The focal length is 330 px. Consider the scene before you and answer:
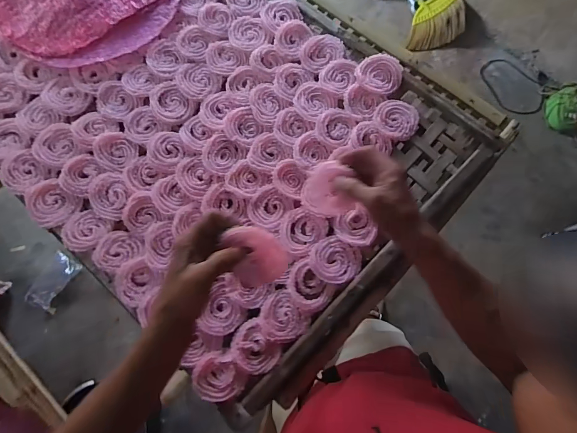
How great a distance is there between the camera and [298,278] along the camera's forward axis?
1.671 feet

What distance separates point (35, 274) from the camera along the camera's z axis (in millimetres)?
1492

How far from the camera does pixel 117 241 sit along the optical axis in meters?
0.54

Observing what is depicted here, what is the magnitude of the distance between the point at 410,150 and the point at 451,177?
8.0cm

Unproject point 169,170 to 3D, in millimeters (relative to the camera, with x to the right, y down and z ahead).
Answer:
(-204, -79, 569)

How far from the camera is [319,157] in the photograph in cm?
55.9

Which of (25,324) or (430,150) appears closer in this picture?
(430,150)

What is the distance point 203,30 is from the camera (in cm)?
61.4

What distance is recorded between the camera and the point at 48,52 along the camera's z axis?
1.964 ft

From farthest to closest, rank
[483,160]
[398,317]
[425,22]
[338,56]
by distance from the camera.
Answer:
[425,22] → [398,317] → [338,56] → [483,160]

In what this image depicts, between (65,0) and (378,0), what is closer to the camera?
(65,0)

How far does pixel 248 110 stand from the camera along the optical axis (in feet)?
1.89

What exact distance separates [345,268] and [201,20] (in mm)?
525

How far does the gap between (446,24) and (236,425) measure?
1813 millimetres

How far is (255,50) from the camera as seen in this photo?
596 millimetres

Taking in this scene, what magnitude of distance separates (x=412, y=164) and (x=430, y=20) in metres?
1.39

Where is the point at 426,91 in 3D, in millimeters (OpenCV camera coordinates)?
(240, -215, 553)

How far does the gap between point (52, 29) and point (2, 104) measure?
0.531ft

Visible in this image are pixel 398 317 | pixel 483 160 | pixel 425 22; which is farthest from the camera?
pixel 425 22

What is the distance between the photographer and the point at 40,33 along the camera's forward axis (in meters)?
0.61

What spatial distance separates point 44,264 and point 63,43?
1.26 m

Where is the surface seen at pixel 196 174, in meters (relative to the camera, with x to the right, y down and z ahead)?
(-0.153, -0.070, 0.557)

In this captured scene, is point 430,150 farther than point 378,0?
No
